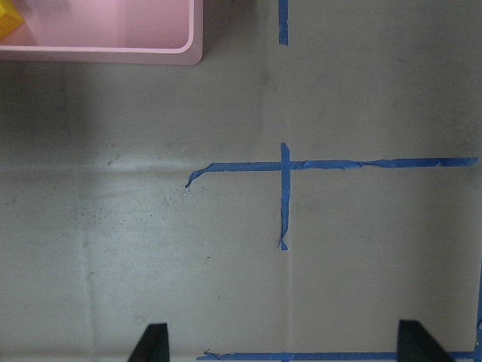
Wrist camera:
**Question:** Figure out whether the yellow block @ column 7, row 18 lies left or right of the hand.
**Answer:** left

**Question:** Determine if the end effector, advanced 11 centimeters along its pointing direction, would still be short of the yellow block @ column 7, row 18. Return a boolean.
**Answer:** True

